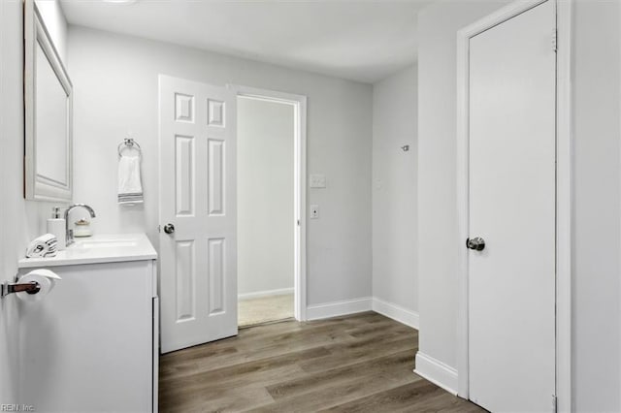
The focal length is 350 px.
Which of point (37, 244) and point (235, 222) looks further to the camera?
point (235, 222)

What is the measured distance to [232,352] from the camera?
2.60 metres

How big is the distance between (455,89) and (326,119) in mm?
1566

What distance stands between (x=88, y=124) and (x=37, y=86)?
3.61 feet

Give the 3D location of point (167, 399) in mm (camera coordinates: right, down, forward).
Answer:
(-800, 1082, 1978)

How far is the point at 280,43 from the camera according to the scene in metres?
2.74

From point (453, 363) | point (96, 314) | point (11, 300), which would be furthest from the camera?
point (453, 363)

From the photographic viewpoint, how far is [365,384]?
2145 mm

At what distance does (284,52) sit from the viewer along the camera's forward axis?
2916 mm

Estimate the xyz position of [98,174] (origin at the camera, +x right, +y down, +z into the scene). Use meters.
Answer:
(-1.51, -0.23, 2.52)

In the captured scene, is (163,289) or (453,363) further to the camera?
(163,289)

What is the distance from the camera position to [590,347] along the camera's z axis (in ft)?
4.67

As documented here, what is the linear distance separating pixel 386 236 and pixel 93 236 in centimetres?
249

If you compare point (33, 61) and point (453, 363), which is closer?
point (33, 61)

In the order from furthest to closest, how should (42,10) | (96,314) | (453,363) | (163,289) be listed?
(163,289), (453,363), (42,10), (96,314)

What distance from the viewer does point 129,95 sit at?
2.62 m

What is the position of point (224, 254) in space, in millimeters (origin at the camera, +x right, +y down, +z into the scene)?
(-698, 390, 2877)

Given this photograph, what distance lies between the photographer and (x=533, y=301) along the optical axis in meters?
1.64

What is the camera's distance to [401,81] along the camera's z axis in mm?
3287

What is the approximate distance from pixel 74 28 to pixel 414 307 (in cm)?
340

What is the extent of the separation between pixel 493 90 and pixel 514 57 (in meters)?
0.17

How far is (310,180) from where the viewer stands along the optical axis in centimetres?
335

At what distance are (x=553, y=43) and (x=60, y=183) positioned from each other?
2.55m
